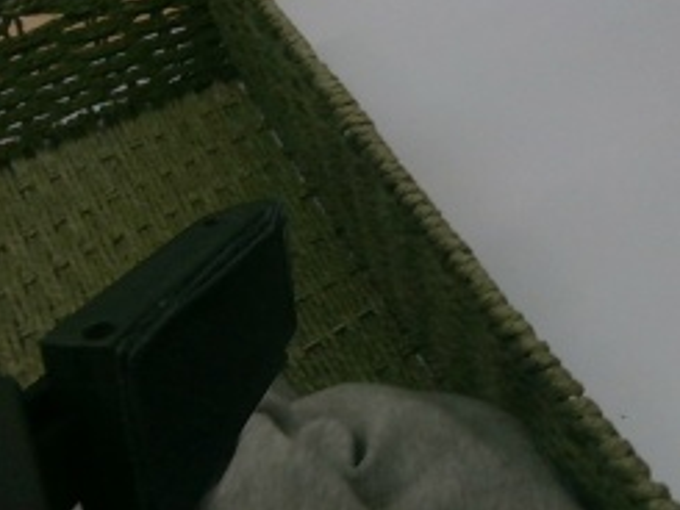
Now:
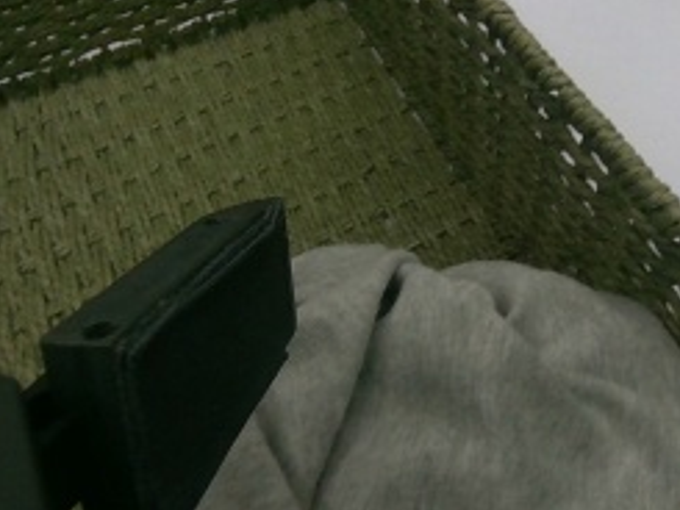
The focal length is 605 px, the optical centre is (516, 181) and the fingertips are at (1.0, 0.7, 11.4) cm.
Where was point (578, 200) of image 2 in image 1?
[450, 313]
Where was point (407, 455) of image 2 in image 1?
out of view
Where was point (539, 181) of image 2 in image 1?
[419, 286]
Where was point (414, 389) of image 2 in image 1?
out of view
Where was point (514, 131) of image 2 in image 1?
[390, 237]
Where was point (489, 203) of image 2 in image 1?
[388, 295]
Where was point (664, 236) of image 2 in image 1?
[519, 365]
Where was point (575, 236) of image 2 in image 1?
[458, 343]
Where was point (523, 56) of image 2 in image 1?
[379, 171]
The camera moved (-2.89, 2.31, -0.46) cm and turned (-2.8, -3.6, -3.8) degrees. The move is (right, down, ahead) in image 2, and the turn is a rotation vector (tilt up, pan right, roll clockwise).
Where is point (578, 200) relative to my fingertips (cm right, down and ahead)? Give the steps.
Match in image 1: (450, 313)
Lens distortion: small
Without the rotation = (450, 313) rotated by (2.8, 3.6, 3.8) degrees = (481, 278)
Disparity in x = 481 − 578 = -97 px
Pixels from centre = 481 − 516 = -35 px
Depth = (focal length × move right − pixels from centre × move ahead) / disparity = (605 × (-2.89) − (-35) × (-0.46)) / (-97) = (-1748.45 − 16.1) / (-97) = -1764.55 / (-97) = 18.2 cm
Right of the camera = (x − centre x) × depth / focal length = (578 − 516) × 18.2 / 605 = 1.9 cm
Down from the camera = (y − centre y) × depth / focal length = (200 − 181) × 18.2 / 605 = 0.6 cm
From the fingertips = (right, down, depth) − fingertips = (1.9, 0.6, 18.2) − (1.0, 0.7, 11.4) = (0.9, -0.1, 6.8) cm
Between the fingers? no
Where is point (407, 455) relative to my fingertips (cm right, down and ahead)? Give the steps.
Match in image 1: out of view, so can't triangulate
Estimated depth ≈ 12.1 cm
Right of the camera = (x − centre x) × depth / focal length = (407 − 516) × 12.1 / 605 = -2.2 cm
Down from the camera = (y − centre y) × depth / focal length = (455 − 181) × 12.1 / 605 = 5.5 cm
From the fingertips = (right, down, depth) − fingertips = (-2.2, 5.5, 12.1) − (1.0, 0.7, 11.4) = (-3.2, 4.8, 0.7) cm
Between the fingers? no
